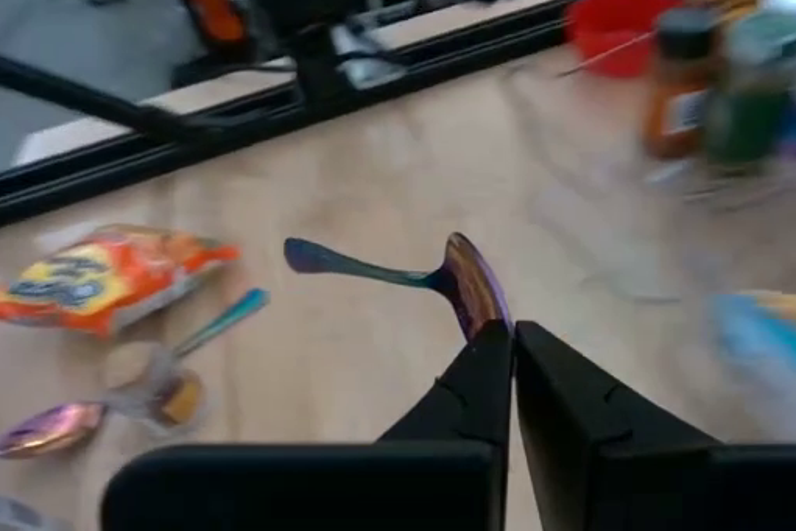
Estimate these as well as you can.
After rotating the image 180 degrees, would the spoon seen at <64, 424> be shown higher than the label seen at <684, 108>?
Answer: yes
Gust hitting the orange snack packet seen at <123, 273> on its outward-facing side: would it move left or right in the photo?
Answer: right
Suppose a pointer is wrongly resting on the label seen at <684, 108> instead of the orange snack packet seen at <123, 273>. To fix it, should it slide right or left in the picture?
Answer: left
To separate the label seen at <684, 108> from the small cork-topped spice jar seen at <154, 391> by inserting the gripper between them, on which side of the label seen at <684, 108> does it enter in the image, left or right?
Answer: left
